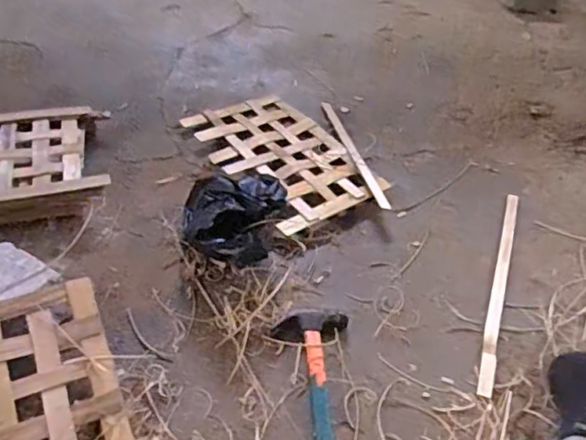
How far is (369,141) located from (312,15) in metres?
0.521

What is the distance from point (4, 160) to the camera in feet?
2.938

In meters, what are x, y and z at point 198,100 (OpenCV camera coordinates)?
(-0.188, -0.238, 1.140)

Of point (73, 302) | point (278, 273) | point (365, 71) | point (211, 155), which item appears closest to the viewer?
point (73, 302)

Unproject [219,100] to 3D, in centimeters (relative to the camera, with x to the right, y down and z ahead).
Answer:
(-14.8, -23.9, 114.7)

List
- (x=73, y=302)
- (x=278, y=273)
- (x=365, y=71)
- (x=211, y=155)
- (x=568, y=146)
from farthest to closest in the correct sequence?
1. (x=365, y=71)
2. (x=568, y=146)
3. (x=211, y=155)
4. (x=278, y=273)
5. (x=73, y=302)

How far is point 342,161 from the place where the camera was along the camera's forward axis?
1.020 metres

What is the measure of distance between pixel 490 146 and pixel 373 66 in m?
0.344

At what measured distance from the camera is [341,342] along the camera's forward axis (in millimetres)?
767

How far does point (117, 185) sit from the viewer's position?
90.0cm

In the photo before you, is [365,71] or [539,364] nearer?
[539,364]

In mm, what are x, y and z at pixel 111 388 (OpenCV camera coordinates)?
(-219, 202, 689)

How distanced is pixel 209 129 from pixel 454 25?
2.535 feet

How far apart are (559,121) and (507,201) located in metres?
0.328

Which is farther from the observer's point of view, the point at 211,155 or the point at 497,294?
the point at 211,155

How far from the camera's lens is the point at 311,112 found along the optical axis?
1.125 metres

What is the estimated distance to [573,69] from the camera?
1.318 metres

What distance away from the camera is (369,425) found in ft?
2.291

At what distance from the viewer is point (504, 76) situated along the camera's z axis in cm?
129.8

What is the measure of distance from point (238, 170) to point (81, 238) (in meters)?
0.279

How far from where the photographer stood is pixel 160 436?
66.8 cm

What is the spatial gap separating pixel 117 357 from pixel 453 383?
1.422 ft

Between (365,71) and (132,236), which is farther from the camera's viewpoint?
(365,71)
